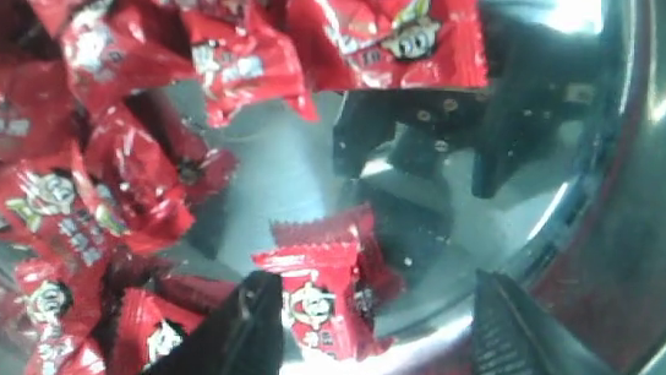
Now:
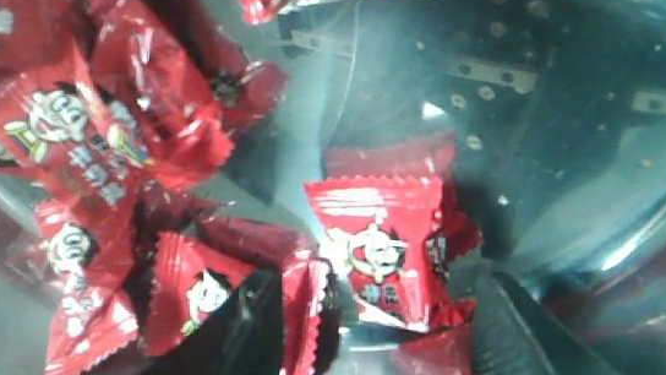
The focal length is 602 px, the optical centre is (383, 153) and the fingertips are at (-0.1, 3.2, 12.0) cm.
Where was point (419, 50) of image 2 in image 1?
[341, 148]
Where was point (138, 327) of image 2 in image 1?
[105, 369]
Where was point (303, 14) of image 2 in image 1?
[253, 122]
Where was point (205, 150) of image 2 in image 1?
[171, 223]
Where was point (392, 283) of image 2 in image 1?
[326, 329]
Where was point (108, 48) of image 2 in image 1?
[98, 144]
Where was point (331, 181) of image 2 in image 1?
[274, 251]
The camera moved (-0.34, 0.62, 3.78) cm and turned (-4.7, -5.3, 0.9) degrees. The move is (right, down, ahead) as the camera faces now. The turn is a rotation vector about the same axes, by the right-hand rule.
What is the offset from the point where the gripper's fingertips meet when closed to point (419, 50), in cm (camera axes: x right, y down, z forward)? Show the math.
In image 1: (341, 148)
Lens distortion: small
With the camera's turn undone = (341, 148) rotated by (4.7, 5.3, -0.9) degrees = (396, 99)
Disparity in y = 99 − 50 = 49 px
Pixels from centre = 99 − 153 = -54 px
Depth = (focal length × move down − pixels from centre × move ahead) ÷ disparity = (602 × 0.62 − (-54) × 3.78) ÷ 49 = (373.24 − (-204.12)) ÷ 49 = 577.36 ÷ 49 = 11.8 cm
Right of the camera = (x − centre x) × depth ÷ focal length = (419 − 383) × 11.8 ÷ 602 = 0.7 cm
Down from the camera = (y − centre y) × depth ÷ focal length = (50 − 153) × 11.8 ÷ 602 = -2.0 cm
Offset = (right, down, depth) − fingertips = (0.7, -2.0, 11.8) − (-0.1, 3.2, 12.0) = (0.8, -5.2, -0.2) cm
Would the fingertips close on that exact spot? no
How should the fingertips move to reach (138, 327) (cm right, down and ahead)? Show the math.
In image 1: (105, 369)
Lens distortion: small
With the camera's turn undone = (105, 369) rotated by (4.7, 5.3, -0.9) degrees = (179, 312)
Disparity in x = 179 − 138 = 41 px
Pixels from centre = 179 − 383 = -204 px
Depth = (focal length × move right − pixels from centre × move ahead) ÷ disparity = (602 × (-0.34) − (-204) × 3.78) ÷ 41 = (-204.68 − (-771.12)) ÷ 41 = 566.44 ÷ 41 = 13.8 cm
Right of the camera = (x − centre x) × depth ÷ focal length = (138 − 383) × 13.8 ÷ 602 = -5.6 cm
Down from the camera = (y − centre y) × depth ÷ focal length = (327 − 153) × 13.8 ÷ 602 = 4.0 cm
Offset = (right, down, depth) − fingertips = (-5.6, 4.0, 13.8) − (-0.1, 3.2, 12.0) = (-5.5, 0.8, 1.8) cm
Would the fingertips close on that exact spot? no
